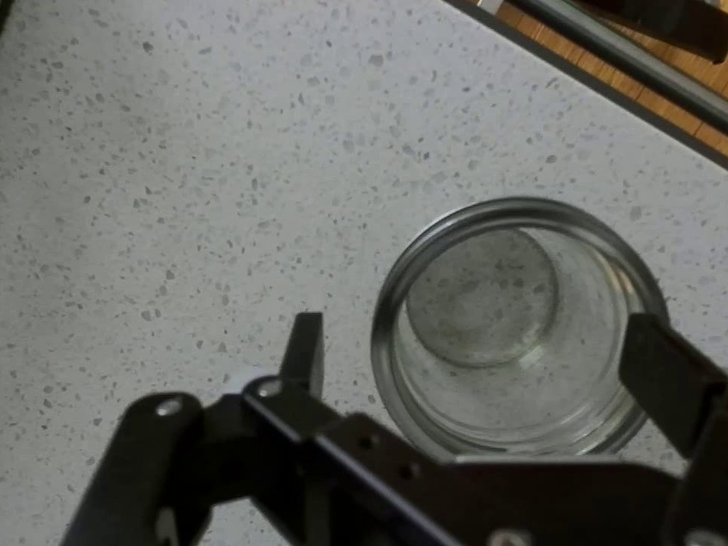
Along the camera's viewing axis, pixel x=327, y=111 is 0.22 metres out.
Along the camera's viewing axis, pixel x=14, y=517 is 0.26 metres out.
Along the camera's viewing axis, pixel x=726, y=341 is 0.23 metres out.
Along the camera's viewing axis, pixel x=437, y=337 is 0.23 metres out.
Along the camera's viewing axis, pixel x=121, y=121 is 0.22 metres out.
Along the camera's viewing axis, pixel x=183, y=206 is 0.23 metres out.
